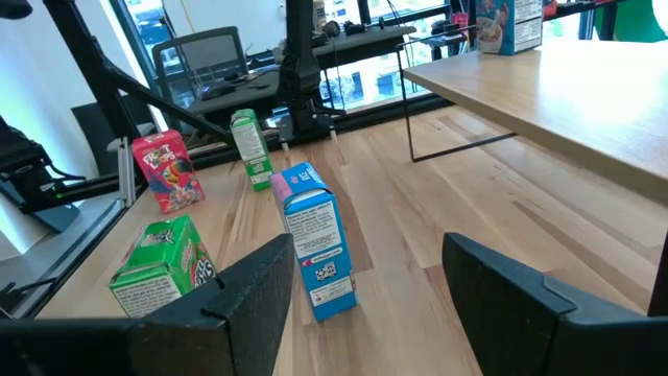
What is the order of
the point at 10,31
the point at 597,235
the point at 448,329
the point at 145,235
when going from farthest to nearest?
the point at 10,31 > the point at 597,235 > the point at 448,329 > the point at 145,235

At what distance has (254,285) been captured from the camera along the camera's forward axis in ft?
0.234

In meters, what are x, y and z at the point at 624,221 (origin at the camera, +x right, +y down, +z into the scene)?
(0.282, 0.034, 0.331)

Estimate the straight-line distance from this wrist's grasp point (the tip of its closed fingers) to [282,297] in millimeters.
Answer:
34

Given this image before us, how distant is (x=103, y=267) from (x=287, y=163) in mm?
344

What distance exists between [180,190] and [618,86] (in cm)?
59.2

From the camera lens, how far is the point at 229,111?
1084 millimetres

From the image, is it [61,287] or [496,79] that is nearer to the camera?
[496,79]

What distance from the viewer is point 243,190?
600 mm

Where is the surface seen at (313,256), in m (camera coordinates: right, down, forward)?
(-0.022, 0.055, 0.272)

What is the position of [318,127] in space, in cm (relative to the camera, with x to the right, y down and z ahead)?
(-4.8, -13.3, 74.9)

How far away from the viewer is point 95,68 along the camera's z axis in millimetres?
632

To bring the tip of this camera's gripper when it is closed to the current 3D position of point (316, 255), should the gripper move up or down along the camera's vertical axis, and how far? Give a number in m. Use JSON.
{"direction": "down", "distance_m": 0.036}

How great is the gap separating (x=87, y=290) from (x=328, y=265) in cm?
35.3

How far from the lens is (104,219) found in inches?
24.33

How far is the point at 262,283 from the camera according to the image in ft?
0.249

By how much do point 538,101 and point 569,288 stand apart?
0.779ft

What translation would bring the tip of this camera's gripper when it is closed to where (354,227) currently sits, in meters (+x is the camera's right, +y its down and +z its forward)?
(0.007, 0.031, 0.318)

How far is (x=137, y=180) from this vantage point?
727 millimetres

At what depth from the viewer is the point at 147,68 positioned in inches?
135.65

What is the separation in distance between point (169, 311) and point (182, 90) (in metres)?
1.961

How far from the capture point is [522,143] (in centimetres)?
52.6

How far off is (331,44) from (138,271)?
1.050m

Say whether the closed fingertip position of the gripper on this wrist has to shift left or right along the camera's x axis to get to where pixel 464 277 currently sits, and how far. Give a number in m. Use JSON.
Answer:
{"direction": "right", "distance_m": 0.022}

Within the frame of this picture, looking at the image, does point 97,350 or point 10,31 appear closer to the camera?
point 97,350

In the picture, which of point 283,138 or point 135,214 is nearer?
point 135,214

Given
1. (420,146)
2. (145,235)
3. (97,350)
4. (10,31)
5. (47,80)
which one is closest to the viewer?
(97,350)
